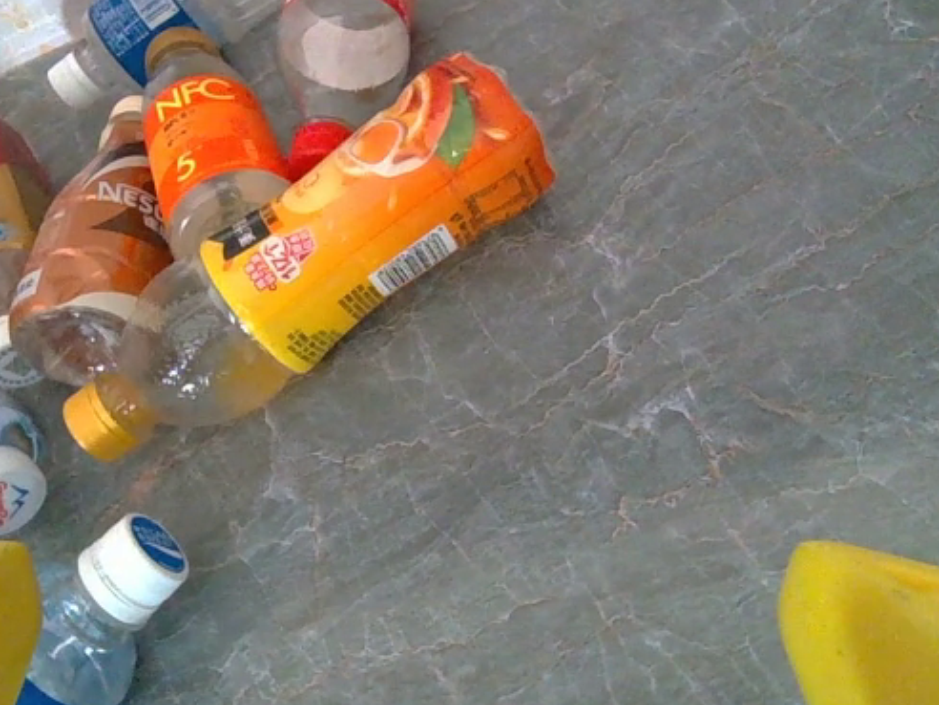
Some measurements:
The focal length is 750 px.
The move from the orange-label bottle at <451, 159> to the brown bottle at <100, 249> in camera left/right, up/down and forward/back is 14.0 centimetres left, 2.8 centimetres down and 4.6 centimetres forward.
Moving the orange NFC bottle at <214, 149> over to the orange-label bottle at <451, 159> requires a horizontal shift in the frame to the right.
